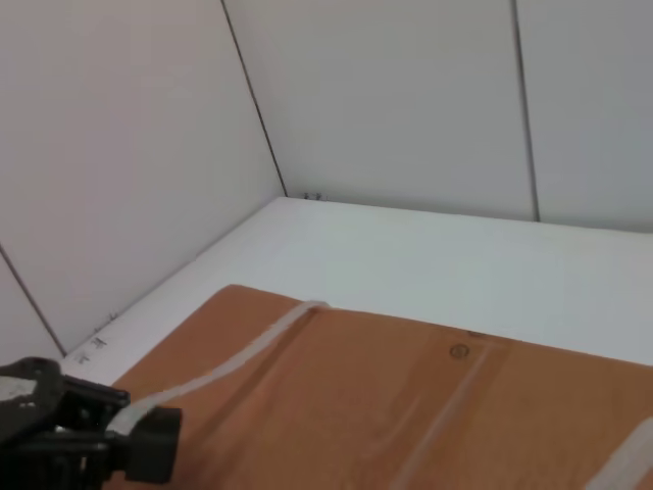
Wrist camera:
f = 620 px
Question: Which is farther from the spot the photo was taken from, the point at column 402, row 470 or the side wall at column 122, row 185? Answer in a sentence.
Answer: I'd go with the side wall at column 122, row 185.

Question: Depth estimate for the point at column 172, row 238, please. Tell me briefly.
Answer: Approximately 856 mm.

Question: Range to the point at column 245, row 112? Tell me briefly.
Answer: Depth: 919 mm.

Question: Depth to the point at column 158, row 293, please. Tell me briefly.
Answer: Somewhere near 821 mm.

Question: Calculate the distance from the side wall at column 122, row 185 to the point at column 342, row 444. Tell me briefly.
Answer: roughly 476 mm

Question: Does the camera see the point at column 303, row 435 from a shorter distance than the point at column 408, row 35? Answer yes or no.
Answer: Yes

